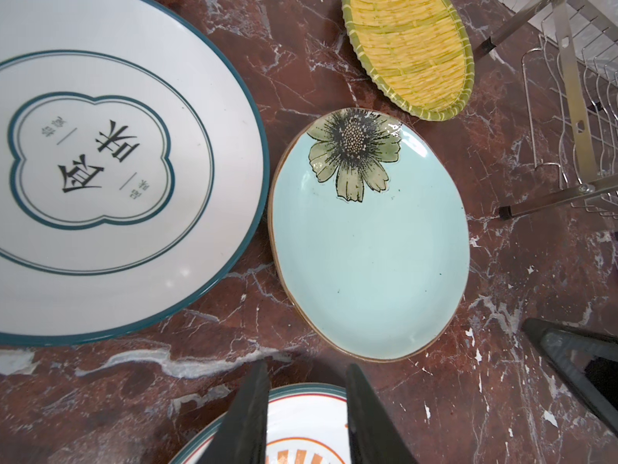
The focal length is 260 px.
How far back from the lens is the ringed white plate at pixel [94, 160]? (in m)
0.161
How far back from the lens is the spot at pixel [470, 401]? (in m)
0.254
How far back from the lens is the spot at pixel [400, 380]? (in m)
0.228
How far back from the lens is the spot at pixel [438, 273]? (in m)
0.248
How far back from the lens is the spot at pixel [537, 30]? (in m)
0.446
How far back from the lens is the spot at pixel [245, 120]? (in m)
0.186
